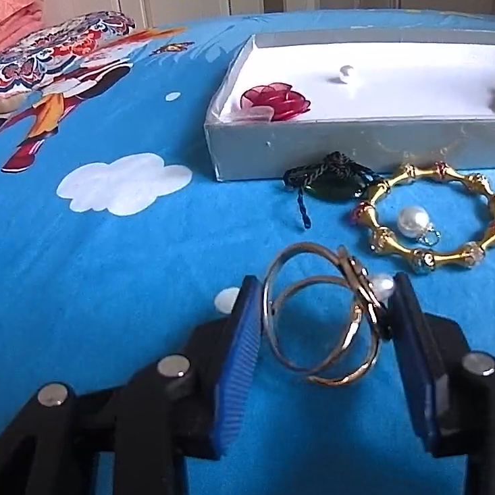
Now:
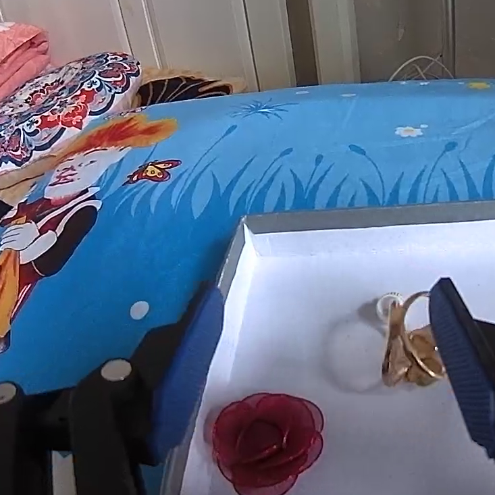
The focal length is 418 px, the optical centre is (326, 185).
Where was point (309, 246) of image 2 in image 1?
[294, 53]
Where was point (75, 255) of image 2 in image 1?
[115, 86]
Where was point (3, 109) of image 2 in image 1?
[11, 50]
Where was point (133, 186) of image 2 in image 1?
[157, 55]
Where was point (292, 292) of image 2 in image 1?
[284, 72]
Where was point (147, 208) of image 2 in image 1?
[171, 62]
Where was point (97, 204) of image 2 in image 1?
[129, 65]
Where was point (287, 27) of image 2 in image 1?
out of view
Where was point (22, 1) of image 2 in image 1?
out of view
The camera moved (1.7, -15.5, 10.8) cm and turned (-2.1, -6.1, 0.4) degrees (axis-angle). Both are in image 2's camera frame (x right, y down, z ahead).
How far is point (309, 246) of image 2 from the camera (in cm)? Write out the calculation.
Match in image 1: (294, 53)
Lens distortion: too large to triangulate
Depth by eye ≈ 22.3 cm
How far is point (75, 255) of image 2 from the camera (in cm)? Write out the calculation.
Match in image 1: (115, 86)
Lens distortion: too large to triangulate
Depth by eye ≈ 25.5 cm
